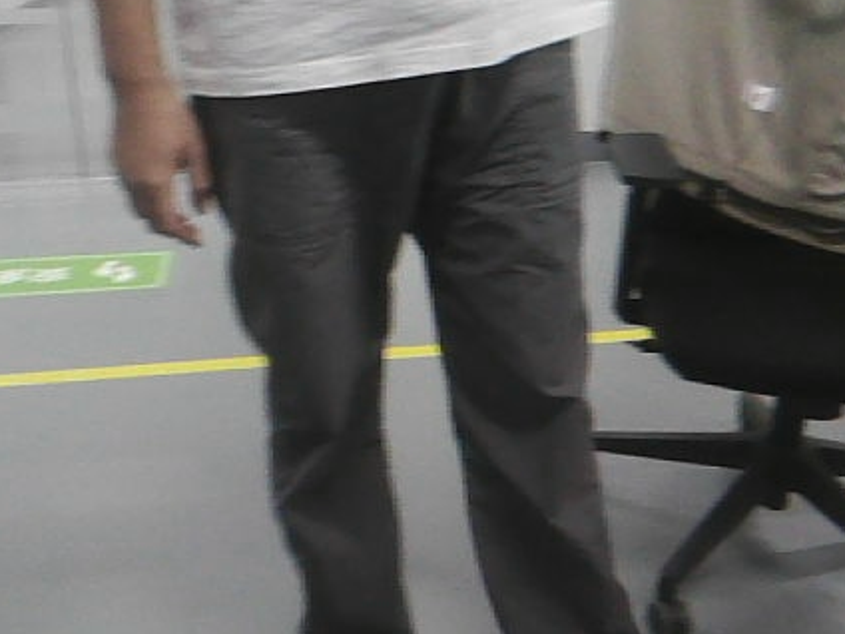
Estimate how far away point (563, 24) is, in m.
0.862
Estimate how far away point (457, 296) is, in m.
0.989
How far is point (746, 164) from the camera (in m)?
1.432
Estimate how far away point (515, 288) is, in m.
0.934
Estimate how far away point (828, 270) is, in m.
1.396
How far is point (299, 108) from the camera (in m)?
0.830
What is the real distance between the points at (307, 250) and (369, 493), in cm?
35.6
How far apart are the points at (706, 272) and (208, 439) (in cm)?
97.4
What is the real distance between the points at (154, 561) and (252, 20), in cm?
97.3
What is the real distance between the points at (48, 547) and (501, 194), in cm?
106.4
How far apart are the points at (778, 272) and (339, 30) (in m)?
0.842
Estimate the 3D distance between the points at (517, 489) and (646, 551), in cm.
59.8
